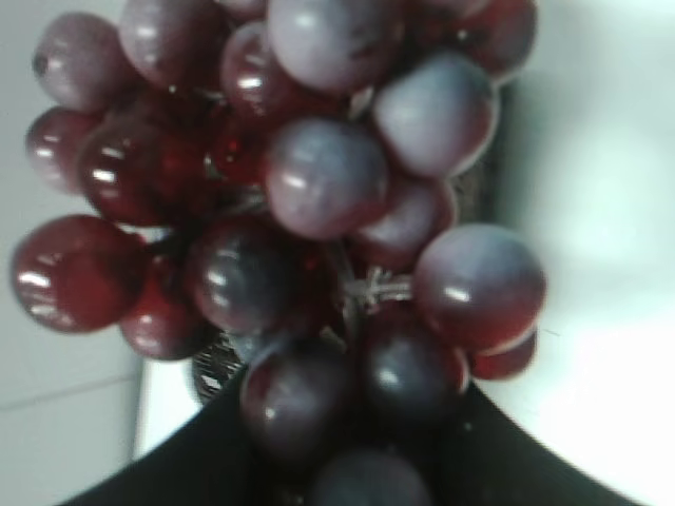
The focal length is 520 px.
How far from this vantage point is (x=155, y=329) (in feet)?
0.300

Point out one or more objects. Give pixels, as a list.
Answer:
- grape [317, 201]

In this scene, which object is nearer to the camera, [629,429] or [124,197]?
[124,197]

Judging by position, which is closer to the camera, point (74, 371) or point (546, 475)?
point (546, 475)

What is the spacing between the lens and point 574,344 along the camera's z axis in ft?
1.051

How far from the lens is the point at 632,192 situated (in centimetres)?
29.9

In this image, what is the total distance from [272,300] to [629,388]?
29.0 cm

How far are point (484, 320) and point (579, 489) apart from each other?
25 millimetres

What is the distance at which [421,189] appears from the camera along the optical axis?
85 mm

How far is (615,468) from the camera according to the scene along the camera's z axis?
12.02 inches

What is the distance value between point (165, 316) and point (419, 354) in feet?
0.146

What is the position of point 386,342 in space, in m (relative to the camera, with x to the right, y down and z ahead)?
(0.008, 0.017, 0.086)

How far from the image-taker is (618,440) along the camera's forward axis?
0.999ft

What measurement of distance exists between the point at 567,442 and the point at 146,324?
31.0 centimetres

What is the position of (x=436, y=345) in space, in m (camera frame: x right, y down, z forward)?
(0.016, 0.018, 0.086)

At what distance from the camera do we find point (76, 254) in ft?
0.276

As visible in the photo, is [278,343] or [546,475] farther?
[278,343]

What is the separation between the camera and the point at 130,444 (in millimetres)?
965
